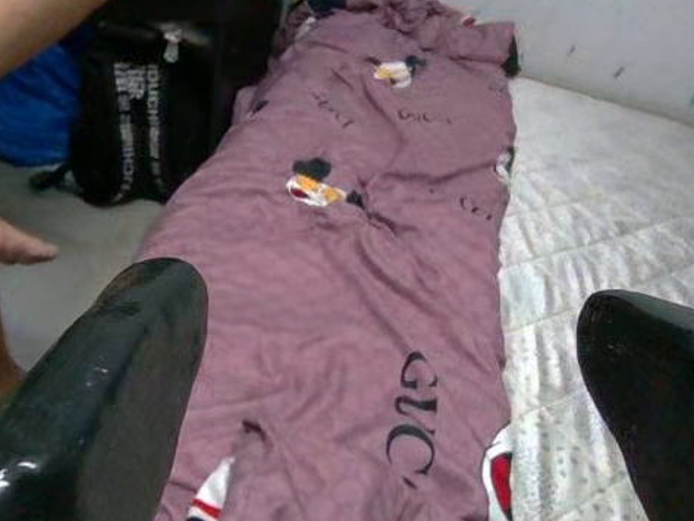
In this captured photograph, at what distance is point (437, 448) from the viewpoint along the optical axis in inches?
19.27

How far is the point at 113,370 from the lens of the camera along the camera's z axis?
6.6 centimetres

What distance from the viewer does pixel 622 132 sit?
1.209m

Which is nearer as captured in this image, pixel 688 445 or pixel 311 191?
pixel 688 445

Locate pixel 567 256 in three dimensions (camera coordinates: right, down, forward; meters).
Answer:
(0.300, -0.006, 0.804)

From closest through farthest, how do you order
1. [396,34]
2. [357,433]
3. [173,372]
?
[173,372]
[357,433]
[396,34]

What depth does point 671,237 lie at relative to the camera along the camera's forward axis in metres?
0.905

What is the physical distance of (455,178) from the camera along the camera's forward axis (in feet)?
2.808

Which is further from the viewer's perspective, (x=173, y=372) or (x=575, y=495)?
(x=575, y=495)

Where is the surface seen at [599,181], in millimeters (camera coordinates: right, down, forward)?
(431, -136, 1006)

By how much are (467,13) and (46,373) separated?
1396 millimetres

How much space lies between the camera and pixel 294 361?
21.51 inches

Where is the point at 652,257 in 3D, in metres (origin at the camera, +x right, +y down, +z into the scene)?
(0.440, -0.005, 0.846)

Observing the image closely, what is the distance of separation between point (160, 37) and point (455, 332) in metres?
0.840

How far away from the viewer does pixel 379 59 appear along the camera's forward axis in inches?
43.97

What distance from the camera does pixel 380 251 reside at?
2.256ft

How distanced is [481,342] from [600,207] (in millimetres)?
462

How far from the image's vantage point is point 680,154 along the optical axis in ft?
3.881

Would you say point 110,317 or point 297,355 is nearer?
point 110,317

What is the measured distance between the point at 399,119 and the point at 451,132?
87 mm

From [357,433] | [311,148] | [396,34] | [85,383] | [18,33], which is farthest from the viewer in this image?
[396,34]

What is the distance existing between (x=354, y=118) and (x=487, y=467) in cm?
61.7

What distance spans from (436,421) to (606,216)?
55.7cm
